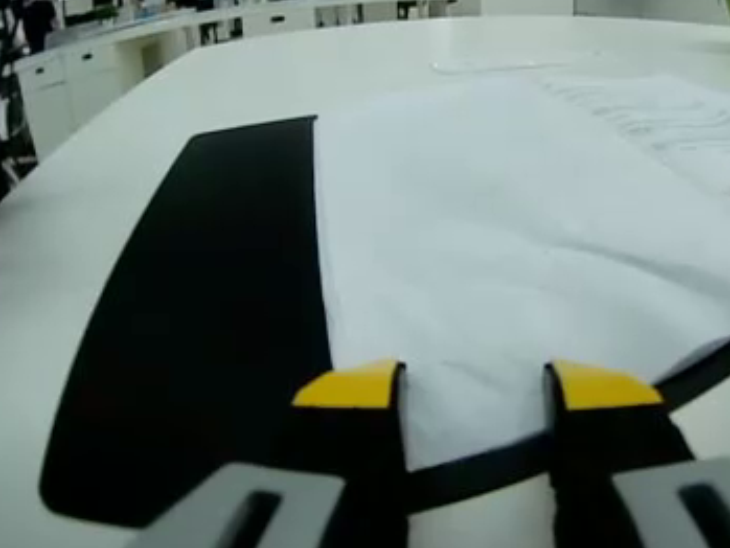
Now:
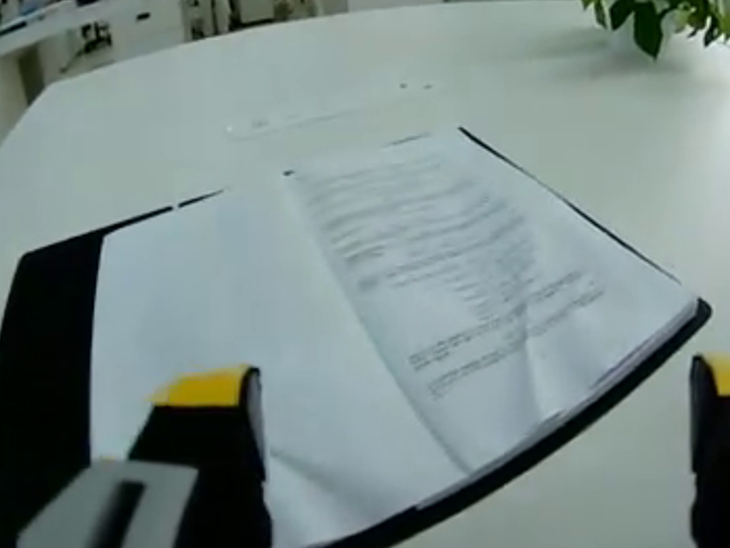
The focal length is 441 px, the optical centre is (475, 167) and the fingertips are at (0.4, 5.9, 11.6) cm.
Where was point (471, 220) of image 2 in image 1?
[722, 120]
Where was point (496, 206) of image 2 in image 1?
out of view
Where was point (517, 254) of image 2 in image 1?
out of view
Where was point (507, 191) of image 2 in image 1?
out of view
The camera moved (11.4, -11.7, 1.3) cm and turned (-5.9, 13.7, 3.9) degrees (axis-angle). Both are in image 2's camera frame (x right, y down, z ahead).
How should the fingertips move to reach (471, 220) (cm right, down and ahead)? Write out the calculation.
Same point in image 1: (722, 120)
Lens distortion: significant, but it mostly cancels in the depth
Corrected for the turn = (722, 120) rotated by (5.9, -13.7, -3.9) degrees = (596, 68)
Parallax in y = 68 - 220 = -152 px
Pixels from centre = 68 - 167 = -99 px
Depth = (focal length × move down - pixels from centre × move ahead) / parallax = (441 × (-11.7) - (-99) × 1.3) / (-152) = (-5159.7 - (-128.7)) / (-152) = -5031 / (-152) = 33.1 cm
Right of the camera = (x - centre x) × depth / focal length = (471 - 475) × 33.1 / 441 = -0.3 cm
Down from the camera = (y - centre y) × depth / focal length = (220 - 167) × 33.1 / 441 = 4.0 cm
Offset = (right, down, depth) - fingertips = (-0.3, 4.0, 33.1) - (0.4, 5.9, 11.6) = (-0.7, -1.9, 21.5) cm
Between the fingers? no
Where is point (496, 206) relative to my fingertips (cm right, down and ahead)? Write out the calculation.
Same point in image 1: out of view, so can't triangulate
Depth ≈ 33.9 cm
Right of the camera = (x - centre x) × depth / focal length = (496 - 475) × 33.9 / 441 = 1.6 cm
Down from the camera = (y - centre y) × depth / focal length = (206 - 167) × 33.9 / 441 = 3.0 cm
Offset = (right, down, depth) - fingertips = (1.6, 3.0, 33.9) - (0.4, 5.9, 11.6) = (1.2, -2.9, 22.3) cm
Between the fingers? no
